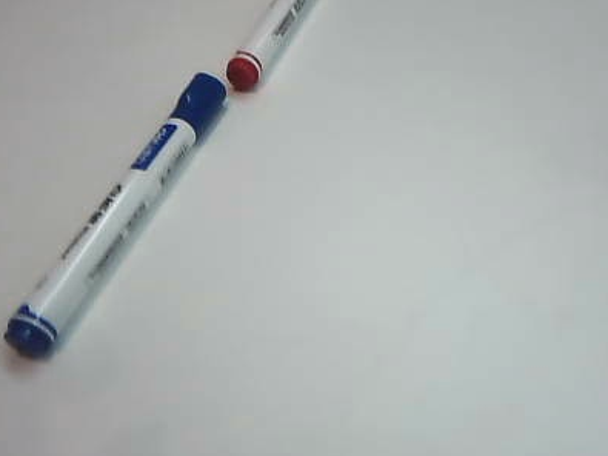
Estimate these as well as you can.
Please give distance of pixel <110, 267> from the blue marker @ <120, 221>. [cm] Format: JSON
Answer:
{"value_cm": 1.8}
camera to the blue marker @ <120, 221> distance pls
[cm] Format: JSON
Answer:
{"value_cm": 26.4}
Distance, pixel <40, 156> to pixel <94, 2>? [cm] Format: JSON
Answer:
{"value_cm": 13.4}
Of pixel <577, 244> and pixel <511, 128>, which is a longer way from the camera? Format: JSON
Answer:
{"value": "pixel <511, 128>"}
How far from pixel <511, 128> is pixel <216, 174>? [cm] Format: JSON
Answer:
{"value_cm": 12.2}
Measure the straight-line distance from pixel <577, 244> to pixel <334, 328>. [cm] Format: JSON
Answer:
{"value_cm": 8.9}
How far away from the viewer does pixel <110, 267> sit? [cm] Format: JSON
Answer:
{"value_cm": 25.8}
